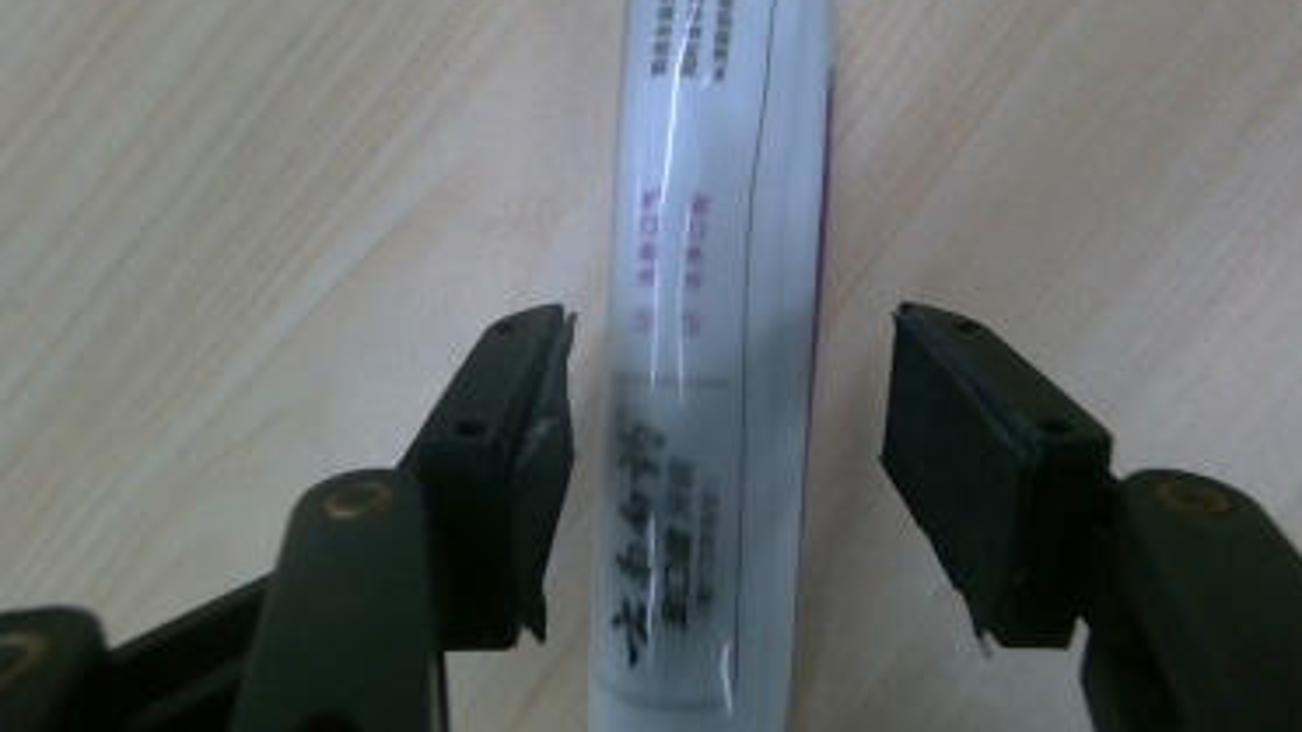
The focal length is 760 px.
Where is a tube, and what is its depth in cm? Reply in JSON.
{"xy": [726, 68], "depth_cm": 10.7}
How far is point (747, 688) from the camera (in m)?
0.106
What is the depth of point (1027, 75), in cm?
13.2
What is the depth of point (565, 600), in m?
0.134
